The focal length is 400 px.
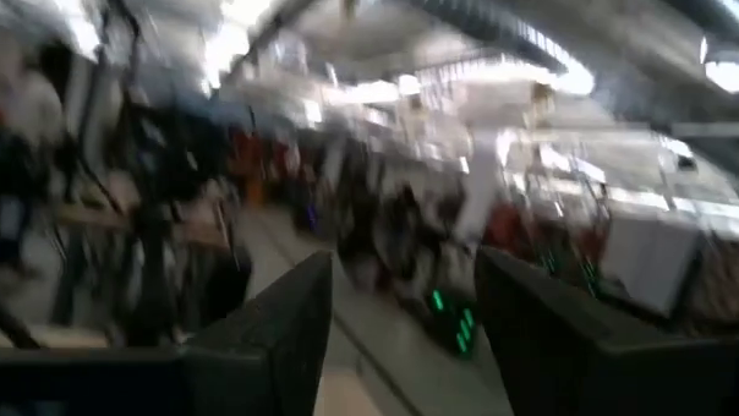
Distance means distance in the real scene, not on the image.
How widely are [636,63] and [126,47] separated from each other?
11.908 feet

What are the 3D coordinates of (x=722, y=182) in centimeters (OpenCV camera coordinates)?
(319.6, -22.7, 364.0)

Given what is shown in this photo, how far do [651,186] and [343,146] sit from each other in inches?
122.66

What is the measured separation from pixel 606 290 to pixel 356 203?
8.756ft

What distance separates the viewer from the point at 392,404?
275.4 centimetres

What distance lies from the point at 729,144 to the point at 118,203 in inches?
173.67

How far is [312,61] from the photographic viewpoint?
415.2cm

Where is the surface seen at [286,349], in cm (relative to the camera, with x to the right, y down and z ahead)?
(-1.4, 2.4, 6.7)

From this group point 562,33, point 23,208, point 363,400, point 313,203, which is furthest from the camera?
point 313,203

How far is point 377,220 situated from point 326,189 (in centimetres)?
70.1

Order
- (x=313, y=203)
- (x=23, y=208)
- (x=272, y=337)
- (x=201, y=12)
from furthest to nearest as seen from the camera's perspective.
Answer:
(x=313, y=203) → (x=201, y=12) → (x=23, y=208) → (x=272, y=337)

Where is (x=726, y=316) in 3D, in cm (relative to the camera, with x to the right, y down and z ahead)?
(262.6, 79.7, 296.7)

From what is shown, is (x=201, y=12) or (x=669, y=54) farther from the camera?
(x=201, y=12)

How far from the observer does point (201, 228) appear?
275.8 centimetres

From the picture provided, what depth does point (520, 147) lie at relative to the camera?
13.511ft

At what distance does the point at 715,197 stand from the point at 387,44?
331.8cm

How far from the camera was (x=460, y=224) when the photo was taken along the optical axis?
4.242 m

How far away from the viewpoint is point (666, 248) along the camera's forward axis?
3.473m

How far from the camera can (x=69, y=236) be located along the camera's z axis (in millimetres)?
1842

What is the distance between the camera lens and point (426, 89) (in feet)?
13.151

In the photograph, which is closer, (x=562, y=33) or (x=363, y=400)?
(x=363, y=400)

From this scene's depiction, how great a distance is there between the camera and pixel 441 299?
424.0 cm

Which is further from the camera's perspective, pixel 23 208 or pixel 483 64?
pixel 483 64
